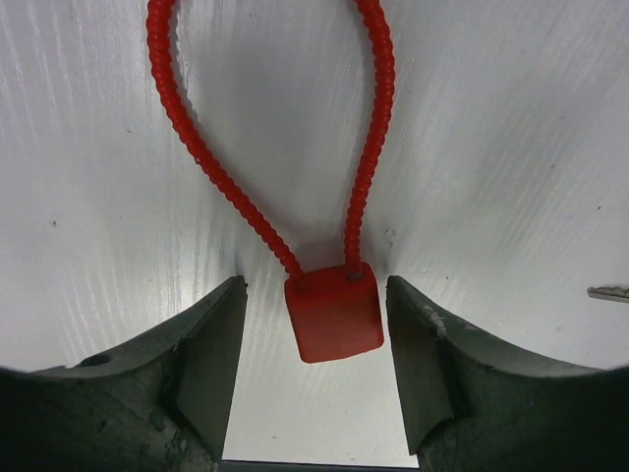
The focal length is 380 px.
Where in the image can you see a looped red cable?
(187, 128)

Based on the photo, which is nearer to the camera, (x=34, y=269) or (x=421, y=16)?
(x=421, y=16)

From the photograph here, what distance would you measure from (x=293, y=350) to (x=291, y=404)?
4.7 centimetres

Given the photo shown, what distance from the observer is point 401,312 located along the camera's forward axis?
12.0 centimetres

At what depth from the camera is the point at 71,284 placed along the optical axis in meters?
0.147

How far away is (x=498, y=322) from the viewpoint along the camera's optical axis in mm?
171

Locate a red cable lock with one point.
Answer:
[334,317]

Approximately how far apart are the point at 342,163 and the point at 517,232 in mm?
72

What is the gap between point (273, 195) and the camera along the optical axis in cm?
12.7

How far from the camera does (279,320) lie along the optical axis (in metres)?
0.164

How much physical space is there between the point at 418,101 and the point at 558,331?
136 mm

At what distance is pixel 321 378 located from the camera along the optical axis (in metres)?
0.191

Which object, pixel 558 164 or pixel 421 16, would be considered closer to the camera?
pixel 421 16

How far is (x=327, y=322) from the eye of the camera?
0.451 feet

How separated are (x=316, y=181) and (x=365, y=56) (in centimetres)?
4.0

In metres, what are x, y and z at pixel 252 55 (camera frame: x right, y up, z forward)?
(-0.018, 0.048, 0.101)

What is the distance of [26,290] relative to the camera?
14.8 centimetres

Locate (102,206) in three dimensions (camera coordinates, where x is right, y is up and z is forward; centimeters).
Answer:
(-7.2, 1.0, 12.7)

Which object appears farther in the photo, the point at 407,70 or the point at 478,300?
the point at 478,300
